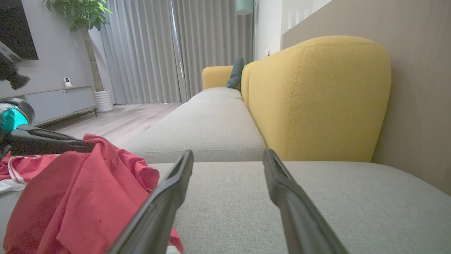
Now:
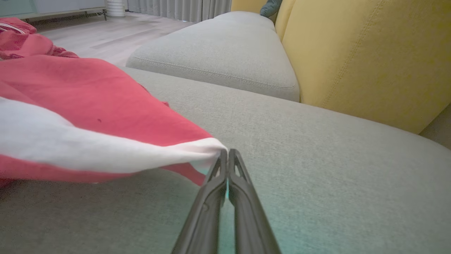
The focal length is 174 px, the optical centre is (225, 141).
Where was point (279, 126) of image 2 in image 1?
[241, 189]
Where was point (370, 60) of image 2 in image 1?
[303, 118]
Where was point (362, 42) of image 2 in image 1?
[293, 108]
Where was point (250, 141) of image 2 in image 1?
[219, 208]
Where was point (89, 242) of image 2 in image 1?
out of view
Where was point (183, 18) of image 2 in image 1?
[165, 101]
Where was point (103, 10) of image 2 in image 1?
[94, 109]
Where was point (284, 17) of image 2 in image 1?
[246, 87]
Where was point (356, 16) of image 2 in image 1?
[283, 92]
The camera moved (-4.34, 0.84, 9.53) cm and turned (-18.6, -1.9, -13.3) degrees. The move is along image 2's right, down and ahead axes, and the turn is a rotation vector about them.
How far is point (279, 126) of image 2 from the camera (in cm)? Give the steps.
Same point in image 1: (241, 189)
Lens distortion: small
With the camera's turn undone = (241, 189) rotated by (18.6, 1.9, 13.3) degrees = (241, 135)
Parallax in x = 241 - 279 = -38 px
Pixels from centre = 241 - 225 = 16 px
Depth = (focal length · move right - pixels from centre · move ahead) / parallax = (174 · (-4.34) - 16 · 9.53) / (-38) = (-755.16 - 152.48) / (-38) = -907.64 / (-38) = 23.9 cm
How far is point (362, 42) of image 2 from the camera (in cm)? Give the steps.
Same point in image 1: (293, 108)
Lens distortion: too large to triangulate
Depth ≈ 35.8 cm
